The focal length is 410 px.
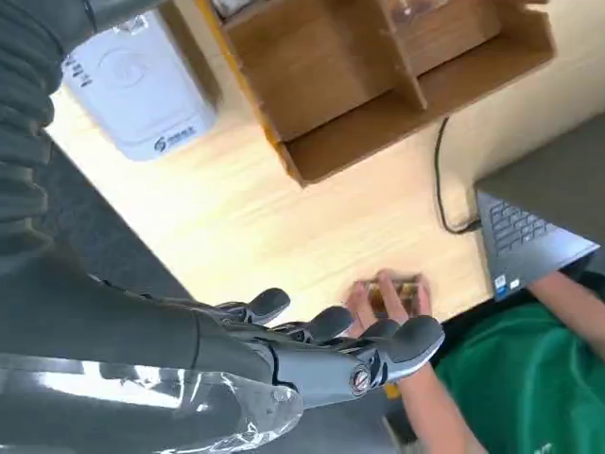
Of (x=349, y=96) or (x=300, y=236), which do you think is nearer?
(x=349, y=96)

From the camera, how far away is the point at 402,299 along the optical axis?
58.0 cm

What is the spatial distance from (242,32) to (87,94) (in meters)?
0.126

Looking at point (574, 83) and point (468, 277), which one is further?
point (468, 277)

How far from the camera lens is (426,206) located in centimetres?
48.2

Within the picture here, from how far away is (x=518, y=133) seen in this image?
449 mm

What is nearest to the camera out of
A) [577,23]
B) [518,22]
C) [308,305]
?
[518,22]

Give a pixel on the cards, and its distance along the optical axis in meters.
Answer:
[406, 294], 0.578 meters

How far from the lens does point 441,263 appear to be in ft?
1.833

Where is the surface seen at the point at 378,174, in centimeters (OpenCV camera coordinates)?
(8.1, -5.6, 43.2)

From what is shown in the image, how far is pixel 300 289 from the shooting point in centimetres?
51.6

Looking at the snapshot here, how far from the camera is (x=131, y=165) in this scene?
0.355m

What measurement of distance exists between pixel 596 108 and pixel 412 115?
0.326m

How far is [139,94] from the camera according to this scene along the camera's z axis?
318 millimetres

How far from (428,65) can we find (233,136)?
173mm

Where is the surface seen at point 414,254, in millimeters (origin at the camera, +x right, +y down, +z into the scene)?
(148, 37, 533)

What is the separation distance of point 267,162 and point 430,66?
166 mm

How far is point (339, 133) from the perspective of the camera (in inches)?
11.80
